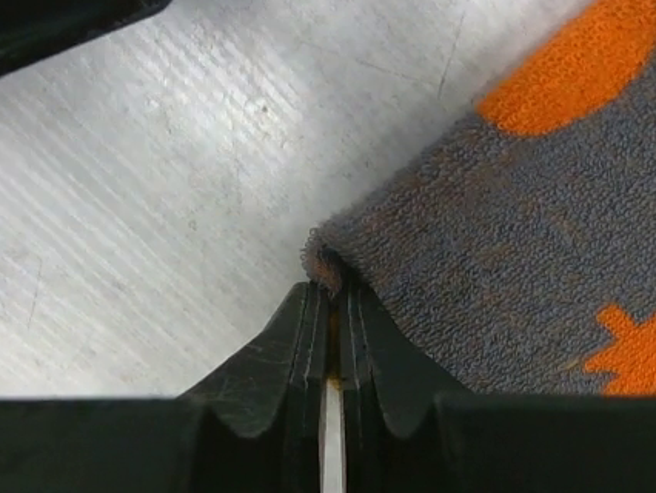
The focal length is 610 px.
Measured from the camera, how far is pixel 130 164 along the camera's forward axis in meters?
0.147

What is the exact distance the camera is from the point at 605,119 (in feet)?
0.418

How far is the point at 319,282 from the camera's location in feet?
0.495

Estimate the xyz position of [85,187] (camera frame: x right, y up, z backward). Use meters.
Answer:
(-0.060, 0.015, -0.150)

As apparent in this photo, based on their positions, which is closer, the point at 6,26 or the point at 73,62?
the point at 6,26

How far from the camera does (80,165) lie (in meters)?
0.148

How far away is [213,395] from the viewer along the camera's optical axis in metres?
0.080

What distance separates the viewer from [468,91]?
0.431 ft

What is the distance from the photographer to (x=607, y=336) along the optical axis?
14.7 centimetres

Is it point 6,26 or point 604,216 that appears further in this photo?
point 604,216

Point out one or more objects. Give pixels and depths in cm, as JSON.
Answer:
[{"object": "grey towel", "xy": [616, 201], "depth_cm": 13.4}]

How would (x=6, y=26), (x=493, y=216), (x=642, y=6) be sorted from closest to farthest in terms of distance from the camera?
(x=6, y=26) → (x=642, y=6) → (x=493, y=216)

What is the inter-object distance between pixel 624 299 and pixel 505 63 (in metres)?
0.063

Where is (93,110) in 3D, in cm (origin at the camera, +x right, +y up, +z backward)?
(-5.5, 3.2, -14.1)

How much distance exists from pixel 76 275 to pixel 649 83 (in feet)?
0.477

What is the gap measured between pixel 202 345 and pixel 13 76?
0.082 meters

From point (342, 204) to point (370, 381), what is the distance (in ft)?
0.220

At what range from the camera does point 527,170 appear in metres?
0.134
